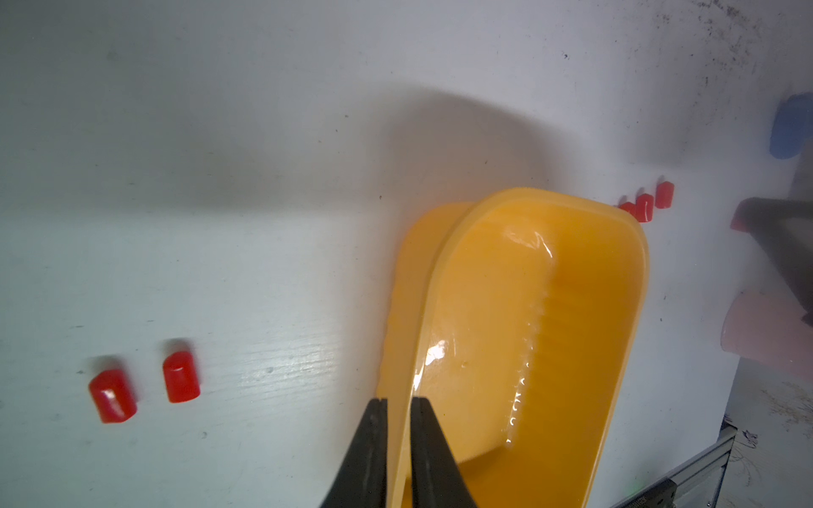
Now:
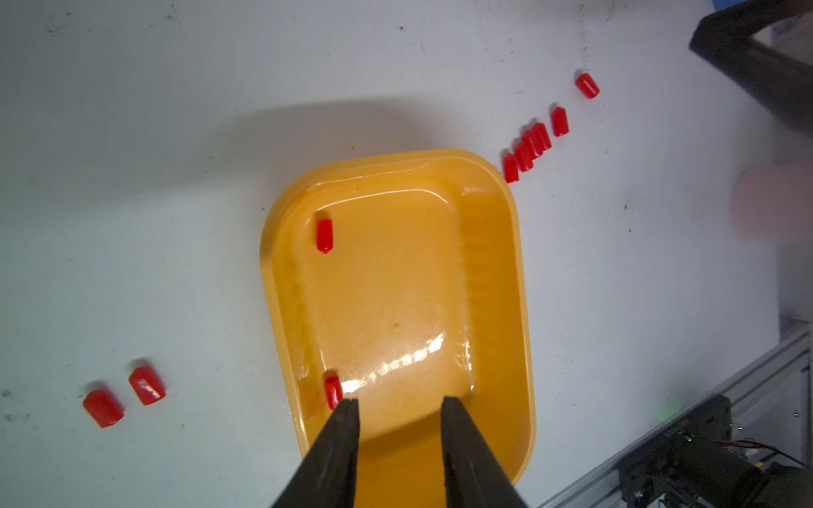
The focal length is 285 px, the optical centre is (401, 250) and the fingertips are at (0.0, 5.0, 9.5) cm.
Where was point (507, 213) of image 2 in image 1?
[637, 285]
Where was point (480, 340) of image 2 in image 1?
[533, 397]
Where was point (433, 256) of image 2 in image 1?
[517, 300]
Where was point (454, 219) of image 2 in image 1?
[549, 268]
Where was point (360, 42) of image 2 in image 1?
[527, 53]
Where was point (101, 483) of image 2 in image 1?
[74, 494]
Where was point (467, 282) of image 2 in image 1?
[539, 335]
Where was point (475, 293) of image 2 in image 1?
[545, 348]
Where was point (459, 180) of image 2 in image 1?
[586, 236]
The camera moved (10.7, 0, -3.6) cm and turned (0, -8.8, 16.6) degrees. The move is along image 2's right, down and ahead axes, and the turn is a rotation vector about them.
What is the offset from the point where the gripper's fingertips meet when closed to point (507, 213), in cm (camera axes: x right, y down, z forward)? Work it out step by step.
In image 1: (637, 285)
Lens distortion: small
Without the rotation = (637, 285) rotated by (0, 8.8, -16.6) degrees = (722, 204)
Disparity in x = 722 − 507 = 215 px
Pixels from centre = 722 − 401 = 321 px
Depth = (focal length × move right − pixels from centre × move ahead) ÷ disparity = (285 × 10.7 − 321 × (-3.6)) ÷ 215 = (3049.5 − (-1155.6)) ÷ 215 = 4205.1 ÷ 215 = 19.6 cm
Right of the camera = (x − centre x) × depth ÷ focal length = (507 − 401) × 19.6 ÷ 285 = 7.3 cm
Down from the camera = (y − centre y) × depth ÷ focal length = (213 − 250) × 19.6 ÷ 285 = -2.5 cm
From the fingertips = (right, down, depth) − fingertips = (7.3, -2.5, 19.6) − (0.0, 5.0, 9.5) = (7.3, -7.5, 10.1) cm
Between the fingers? no
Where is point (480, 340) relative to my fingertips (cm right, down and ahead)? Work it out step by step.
In image 1: (533, 397)
Lens distortion: small
Without the rotation = (533, 397) rotated by (0, 8.8, -16.6) degrees = (632, 357)
Disparity in x = 632 − 480 = 152 px
Pixels from centre = 632 − 401 = 231 px
Depth = (focal length × move right − pixels from centre × move ahead) ÷ disparity = (285 × 10.7 − 231 × (-3.6)) ÷ 152 = (3049.5 − (-831.6)) ÷ 152 = 3881.1 ÷ 152 = 25.5 cm
Right of the camera ≈ 7.0 cm
Down from the camera ≈ 7.6 cm
From the fingertips = (right, down, depth) − fingertips = (7.0, 7.6, 25.5) − (0.0, 5.0, 9.5) = (7.0, 2.6, 16.0) cm
Between the fingers? no
